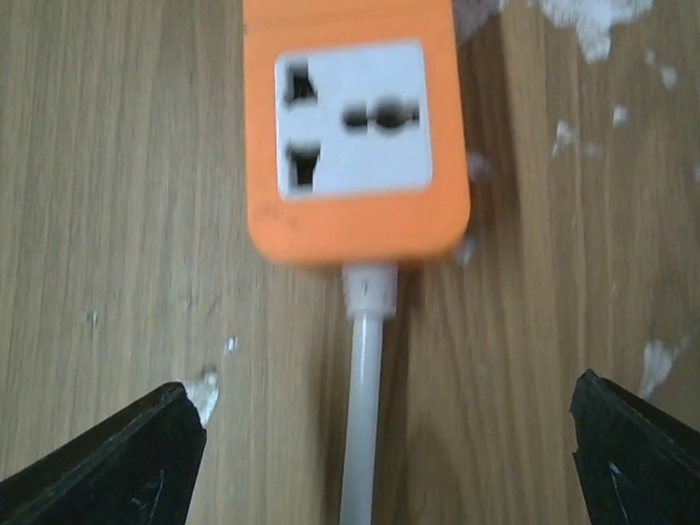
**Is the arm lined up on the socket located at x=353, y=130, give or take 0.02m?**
No.

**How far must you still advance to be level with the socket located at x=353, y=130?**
0.033m.

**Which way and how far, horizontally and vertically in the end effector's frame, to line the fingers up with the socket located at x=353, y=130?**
0.007m to the left, 0.047m up.

